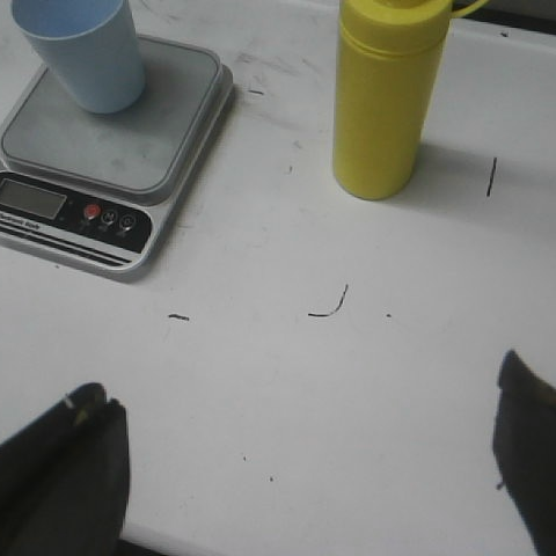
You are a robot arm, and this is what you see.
displacement to the bottle seen at [393, 39], fingertip origin, gripper axes
(Unit: m) Format: JSON Count left and down and forward as positive.

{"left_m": -0.048, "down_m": -0.076, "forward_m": 0.235}

Where is the scale seen at [81, 190] left-right relative to the gripper fingers, and how far (m)? Format: JSON Use signs: + is left.

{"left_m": 0.166}

Along the gripper's forward direction, how far do the fingertips have left to the scale seen at [81, 190] (m)? Format: JSON

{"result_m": 0.324}

